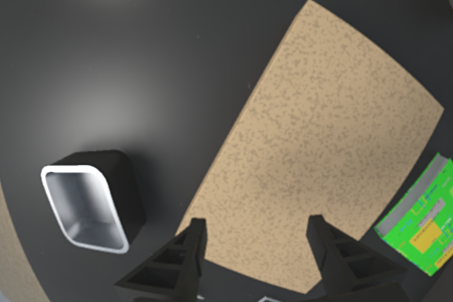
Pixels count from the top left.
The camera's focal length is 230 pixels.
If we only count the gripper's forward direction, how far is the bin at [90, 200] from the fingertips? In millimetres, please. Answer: about 108 millimetres
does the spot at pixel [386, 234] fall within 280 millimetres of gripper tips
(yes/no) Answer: yes
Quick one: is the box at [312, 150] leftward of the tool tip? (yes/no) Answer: no
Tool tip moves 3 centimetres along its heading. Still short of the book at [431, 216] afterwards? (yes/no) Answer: yes
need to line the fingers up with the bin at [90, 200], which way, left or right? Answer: left
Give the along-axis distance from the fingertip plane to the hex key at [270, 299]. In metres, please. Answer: about 0.092 metres
